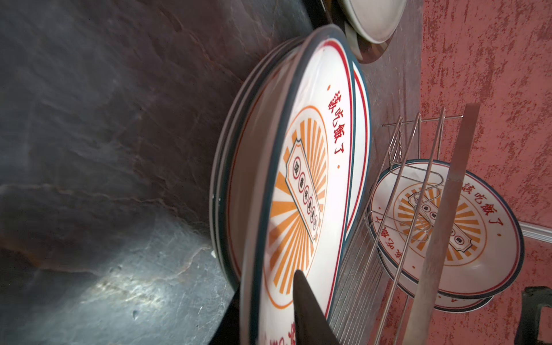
Measured along the approach axis, the fingertips are short of the plate at pixel column 484, row 260 by 4 inches.
The arm's lateral step to align the jaws with the plate at pixel column 484, row 260 is 11 inches to the right.
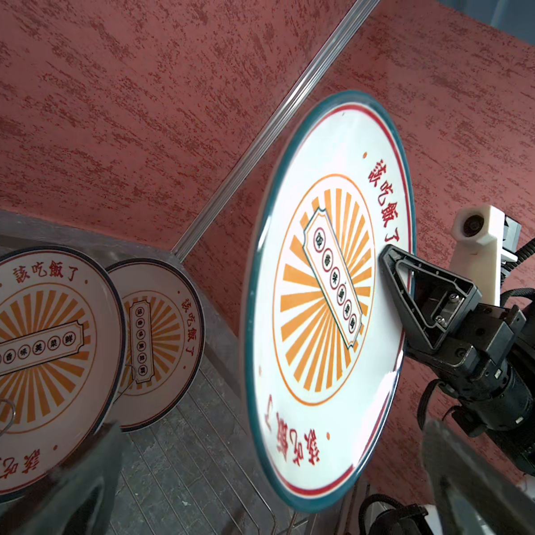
Measured along the approach axis, the fingertips are short of the lettered plate at pixel column 164, row 316 by 9 inches.
The arm's lateral step to align the jaws with the lettered plate at pixel column 164, row 316 is 5 inches to the left.
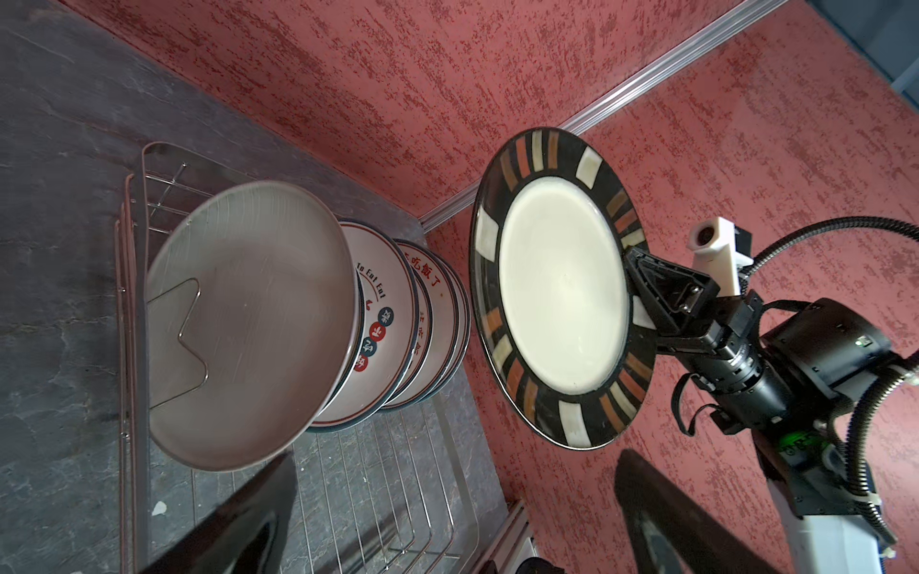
Measured along the approach axis, the fingertips are short of the large dark-rimmed plate at pixel column 569, row 355 by 5 inches.
The arm's lateral step to align the jaws with the rack at pixel column 384, row 513 is 4 inches to the left.
